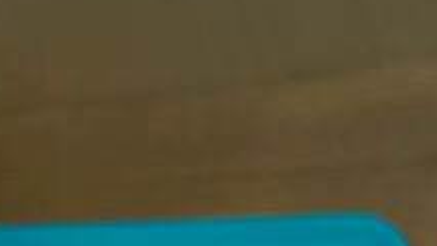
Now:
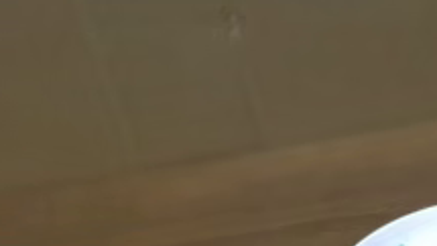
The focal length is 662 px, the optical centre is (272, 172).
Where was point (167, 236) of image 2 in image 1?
[286, 160]
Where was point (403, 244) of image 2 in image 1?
out of view
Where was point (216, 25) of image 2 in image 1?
out of view
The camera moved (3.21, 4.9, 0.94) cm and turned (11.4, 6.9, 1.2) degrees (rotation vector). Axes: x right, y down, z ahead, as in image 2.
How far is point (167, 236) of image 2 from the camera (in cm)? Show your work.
Match in image 1: (286, 160)
Lens distortion: small
With the camera's turn undone = (286, 160) rotated by (-11.4, -6.9, -1.2) degrees = (207, 294)
Disparity in y = 294 - 236 = 58 px
Pixels from centre = 294 - 172 = 122 px
Depth = (focal length * move down - pixels from centre * move ahead) / disparity = (662 * 4.9 - 122 * 0.94) / 58 = (3243.8 - 114.68) / 58 = 3129.12 / 58 = 54.0 cm
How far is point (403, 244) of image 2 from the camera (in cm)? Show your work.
Match in image 1: out of view, so can't triangulate
Depth: about 39.9 cm
